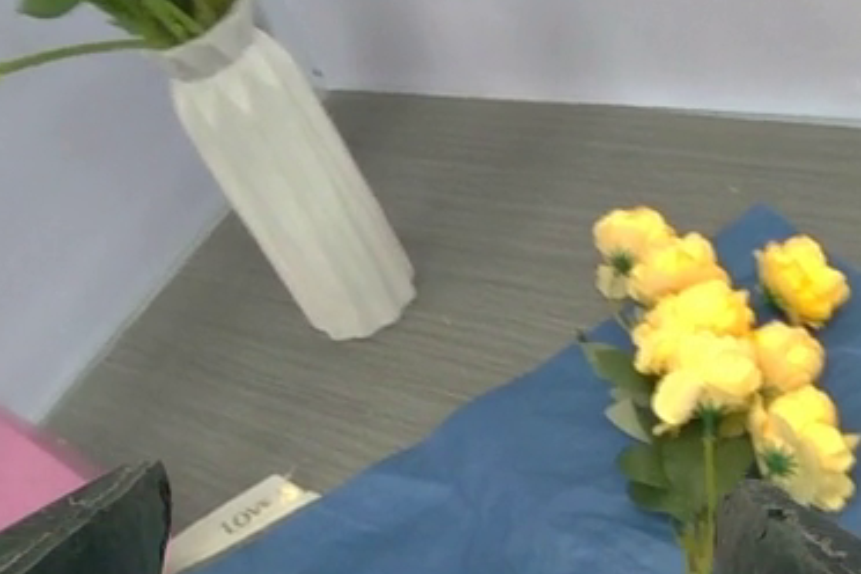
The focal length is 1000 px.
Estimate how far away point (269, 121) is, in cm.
57.8
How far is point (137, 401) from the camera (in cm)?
75.3
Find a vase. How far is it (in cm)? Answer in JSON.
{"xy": [255, 116], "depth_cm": 57.4}
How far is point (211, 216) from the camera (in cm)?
88.0
